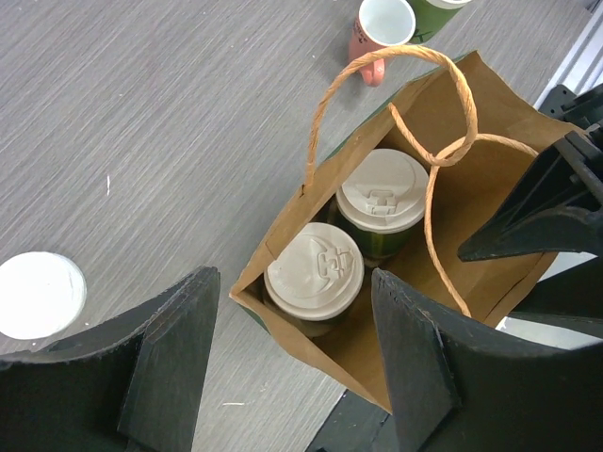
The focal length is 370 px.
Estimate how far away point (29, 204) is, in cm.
41.4
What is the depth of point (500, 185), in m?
0.303
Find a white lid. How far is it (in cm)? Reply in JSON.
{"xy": [38, 294], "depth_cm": 37.5}
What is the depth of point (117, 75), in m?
0.450
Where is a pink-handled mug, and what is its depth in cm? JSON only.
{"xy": [377, 28], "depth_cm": 43.6}
